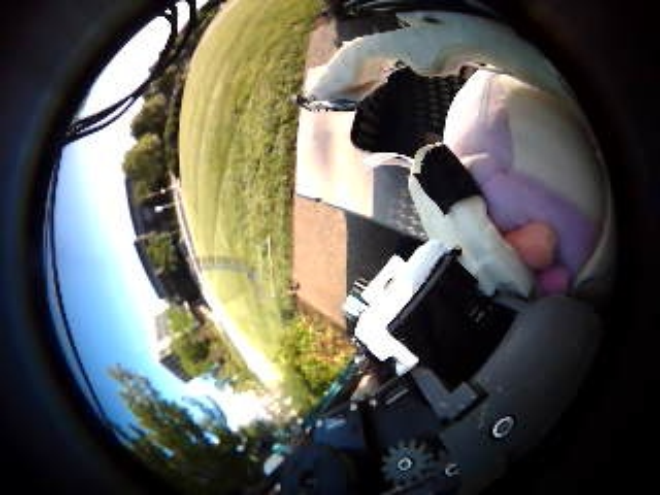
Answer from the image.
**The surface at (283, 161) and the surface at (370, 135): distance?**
1.247 metres

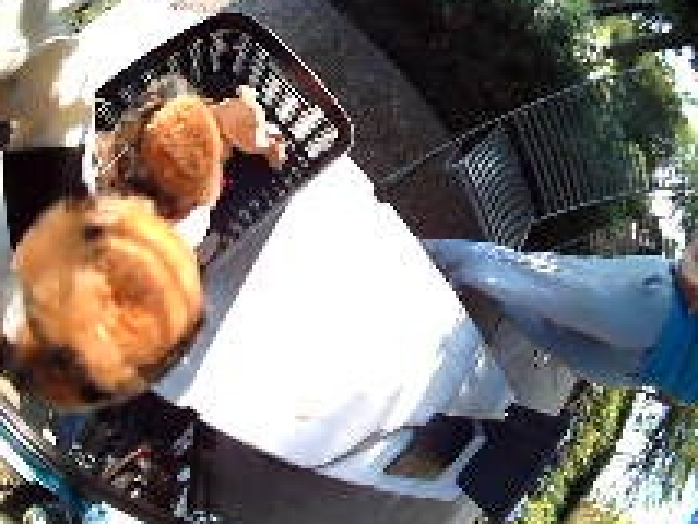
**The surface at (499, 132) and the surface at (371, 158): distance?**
0.556 metres

